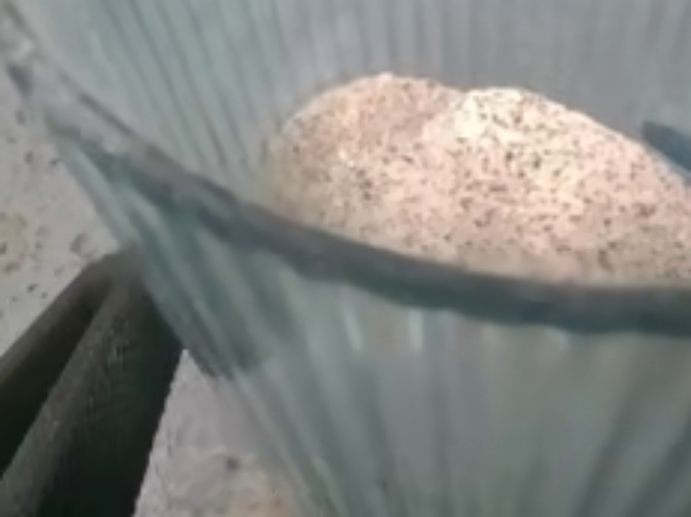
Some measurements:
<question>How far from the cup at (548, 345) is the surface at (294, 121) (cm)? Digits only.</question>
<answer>9.5</answer>
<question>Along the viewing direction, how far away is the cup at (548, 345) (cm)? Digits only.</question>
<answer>4.5</answer>
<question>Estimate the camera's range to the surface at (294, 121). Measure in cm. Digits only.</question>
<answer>13.5</answer>
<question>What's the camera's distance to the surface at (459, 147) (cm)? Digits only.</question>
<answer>14.3</answer>
